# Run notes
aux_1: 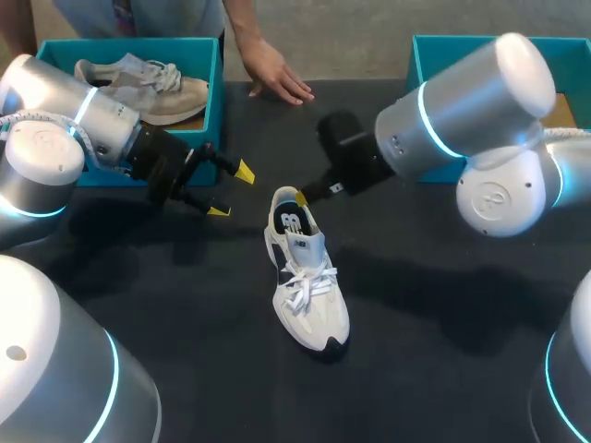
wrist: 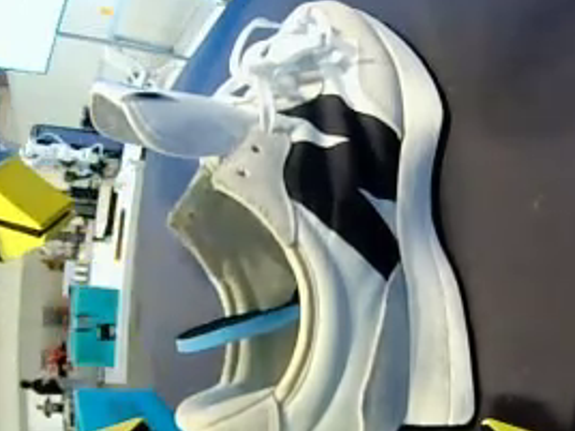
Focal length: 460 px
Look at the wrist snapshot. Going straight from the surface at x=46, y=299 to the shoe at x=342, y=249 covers 7.73 m.
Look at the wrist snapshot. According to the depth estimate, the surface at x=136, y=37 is 3.96 m from the camera.
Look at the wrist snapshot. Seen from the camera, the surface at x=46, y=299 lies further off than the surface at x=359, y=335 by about 6.48 m.
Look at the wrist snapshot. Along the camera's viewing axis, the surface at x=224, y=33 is 0.66 m out.
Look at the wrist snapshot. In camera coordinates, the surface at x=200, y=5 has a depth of 3.57 m.
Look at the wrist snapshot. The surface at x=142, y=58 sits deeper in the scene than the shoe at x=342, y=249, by 4.05 m.
